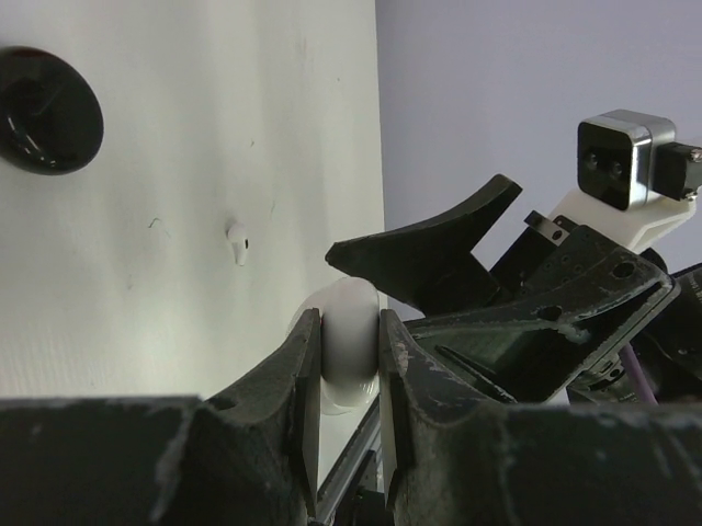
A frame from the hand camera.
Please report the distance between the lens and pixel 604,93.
Approximately 63.9 centimeters.

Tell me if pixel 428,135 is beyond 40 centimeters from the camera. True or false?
True.

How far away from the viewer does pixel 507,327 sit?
Approximately 17.1 centimeters.

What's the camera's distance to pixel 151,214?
Approximately 24.2 centimeters.

